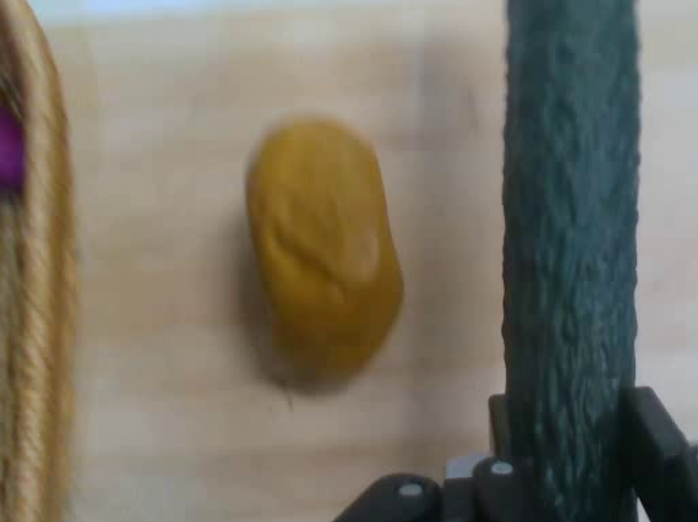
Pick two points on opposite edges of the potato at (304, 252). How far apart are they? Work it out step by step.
True size ≈ 4.7 cm
Endpoints: (256, 261), (391, 236)
Size in pixels = √((391 - 256)² + (261 - 236)²) = 137 px
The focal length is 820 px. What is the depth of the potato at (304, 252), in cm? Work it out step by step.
Depth = focal length × true size / size in pixels = 820 × 4.7 / 137 = 28.1 cm
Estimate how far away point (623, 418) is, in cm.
17.0
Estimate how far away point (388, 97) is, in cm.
34.2
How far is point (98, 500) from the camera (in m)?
0.295
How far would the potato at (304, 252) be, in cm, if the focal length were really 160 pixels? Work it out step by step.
Depth = focal length × true size / size in pixels = 160 × 4.7 / 137 = 5.5 cm
